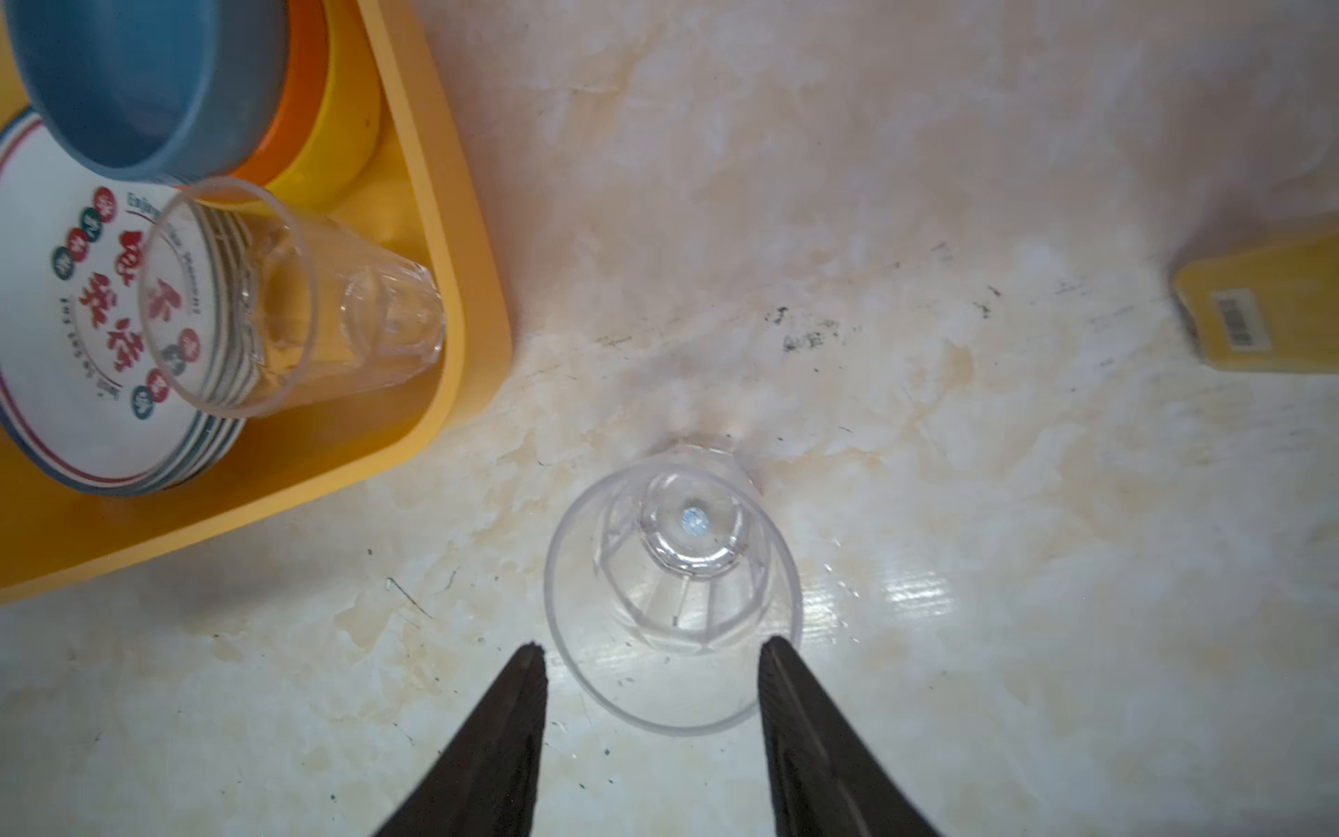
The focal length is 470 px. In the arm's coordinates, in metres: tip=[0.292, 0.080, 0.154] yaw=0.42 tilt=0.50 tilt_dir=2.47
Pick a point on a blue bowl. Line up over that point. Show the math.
Blue bowl: at (150, 79)
Where the gripper would land: (715, 496)
Error right in the picture ≈ -0.232 m
Error up in the picture ≈ 0.174 m
Picture right, in the arm's axes = (cos(yaw), sin(yaw)) = (cos(0.42), sin(0.42)) = (0.913, 0.408)
Picture up, in the arm's axes = (-sin(yaw), cos(yaw)) = (-0.408, 0.913)
Move = error right · picture right + error up · picture up = -0.232 · (0.913, 0.408) + 0.174 · (-0.408, 0.913) = (-0.283, 0.064) m
New position = tip + move = (0.292, 0.080) + (-0.283, 0.064) = (0.009, 0.144) m
Length of the move = √((-0.283)² + 0.064²) = 0.290 m
Lined up before the move (within 0.02 m)? 0.290 ≥ 0.02, so no
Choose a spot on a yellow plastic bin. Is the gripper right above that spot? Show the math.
Yellow plastic bin: at (392, 193)
Where the gripper would land: (715, 496)
Error right in the picture ≈ -0.175 m
Error up in the picture ≈ 0.149 m
Picture right, in the arm's axes = (cos(yaw), sin(yaw)) = (cos(0.42), sin(0.42)) = (0.913, 0.408)
Picture up, in the arm's axes = (-sin(yaw), cos(yaw)) = (-0.408, 0.913)
Move = error right · picture right + error up · picture up = -0.175 · (0.913, 0.408) + 0.149 · (-0.408, 0.913) = (-0.221, 0.065) m
New position = tip + move = (0.292, 0.080) + (-0.221, 0.065) = (0.071, 0.145) m
Length of the move = √((-0.221)² + 0.065²) = 0.230 m
Lined up (within 0.02 m)? 0.230 ≥ 0.02, so no
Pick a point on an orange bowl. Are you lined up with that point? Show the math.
Orange bowl: at (309, 39)
Where the gripper would land: (715, 496)
Error right in the picture ≈ -0.151 m
Error up in the picture ≈ 0.178 m
Picture right, in the arm's axes = (cos(yaw), sin(yaw)) = (cos(0.42), sin(0.42)) = (0.913, 0.408)
Picture up, in the arm's axes = (-sin(yaw), cos(yaw)) = (-0.408, 0.913)
Move = error right · picture right + error up · picture up = -0.151 · (0.913, 0.408) + 0.178 · (-0.408, 0.913) = (-0.210, 0.101) m
New position = tip + move = (0.292, 0.080) + (-0.210, 0.101) = (0.082, 0.181) m
Length of the move = √((-0.210)² + 0.101²) = 0.233 m
Lined up (within 0.02 m)? 0.233 ≥ 0.02, so no
